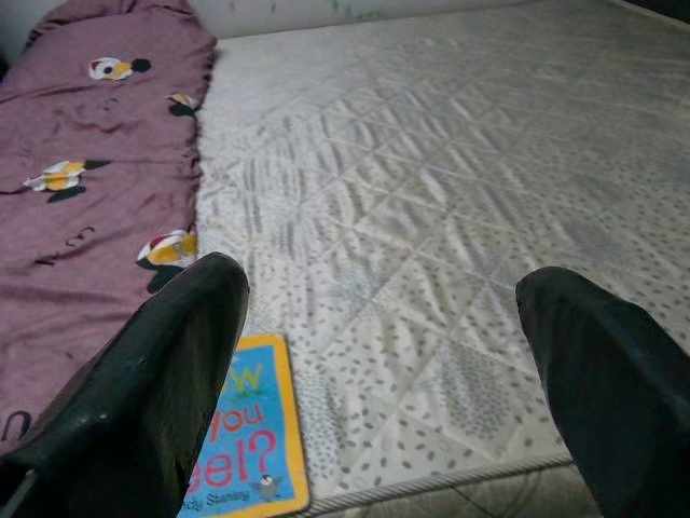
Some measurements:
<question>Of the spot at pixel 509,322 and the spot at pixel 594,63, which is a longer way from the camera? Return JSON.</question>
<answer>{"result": "spot at pixel 594,63"}</answer>
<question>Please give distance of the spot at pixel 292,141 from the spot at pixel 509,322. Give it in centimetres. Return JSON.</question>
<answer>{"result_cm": 51.6}</answer>
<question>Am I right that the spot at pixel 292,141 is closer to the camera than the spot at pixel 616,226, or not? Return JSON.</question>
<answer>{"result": false}</answer>
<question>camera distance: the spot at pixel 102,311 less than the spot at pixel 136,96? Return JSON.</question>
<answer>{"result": true}</answer>
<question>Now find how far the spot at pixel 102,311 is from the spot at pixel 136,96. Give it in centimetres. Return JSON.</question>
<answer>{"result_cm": 60.9}</answer>
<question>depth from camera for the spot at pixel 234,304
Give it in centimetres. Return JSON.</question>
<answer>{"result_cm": 9.3}</answer>
